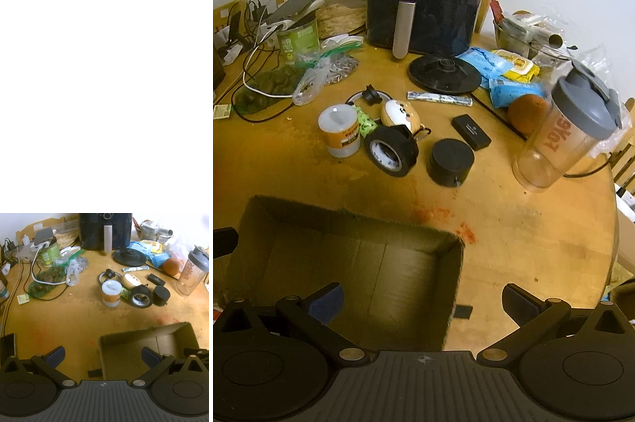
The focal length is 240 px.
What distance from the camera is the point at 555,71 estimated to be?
1.307 ft

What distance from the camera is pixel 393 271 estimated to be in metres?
0.277

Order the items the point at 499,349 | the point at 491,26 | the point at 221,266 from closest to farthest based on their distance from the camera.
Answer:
the point at 499,349, the point at 221,266, the point at 491,26

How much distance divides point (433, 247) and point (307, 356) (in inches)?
8.85

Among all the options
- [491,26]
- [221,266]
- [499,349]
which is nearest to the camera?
[499,349]

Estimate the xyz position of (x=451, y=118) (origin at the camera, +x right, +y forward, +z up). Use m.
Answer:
(0.048, 0.401, 0.160)

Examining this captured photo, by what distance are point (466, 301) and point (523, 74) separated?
48.3 cm

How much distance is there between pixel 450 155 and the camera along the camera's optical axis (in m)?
0.312

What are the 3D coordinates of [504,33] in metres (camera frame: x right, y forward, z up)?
(0.191, 0.446, 0.429)

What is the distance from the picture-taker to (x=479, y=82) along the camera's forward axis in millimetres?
438

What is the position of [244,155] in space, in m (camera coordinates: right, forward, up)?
(-0.304, 0.326, 0.099)

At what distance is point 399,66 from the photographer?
46.1 cm

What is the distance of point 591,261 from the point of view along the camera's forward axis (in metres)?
0.319

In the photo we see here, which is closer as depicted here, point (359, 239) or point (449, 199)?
point (359, 239)

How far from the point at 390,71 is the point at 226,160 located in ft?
1.199

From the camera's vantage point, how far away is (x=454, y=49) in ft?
1.556

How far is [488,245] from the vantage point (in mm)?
310

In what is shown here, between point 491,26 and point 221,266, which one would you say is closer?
point 221,266

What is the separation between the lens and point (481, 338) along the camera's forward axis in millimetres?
258

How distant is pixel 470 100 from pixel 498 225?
24.5 centimetres

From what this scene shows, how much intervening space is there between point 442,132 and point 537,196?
18.3 cm

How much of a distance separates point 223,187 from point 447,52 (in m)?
0.530
